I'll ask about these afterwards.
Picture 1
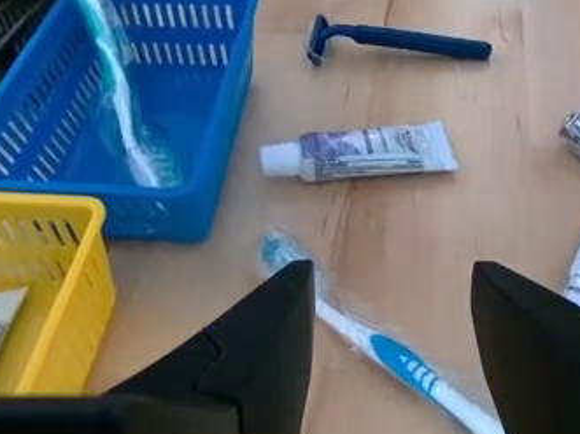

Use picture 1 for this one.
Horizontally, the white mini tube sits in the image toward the right.
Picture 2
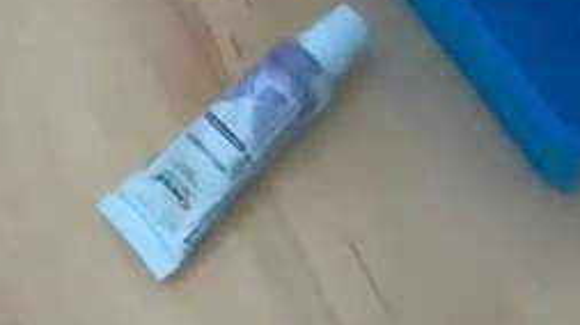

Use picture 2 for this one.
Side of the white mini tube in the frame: left.
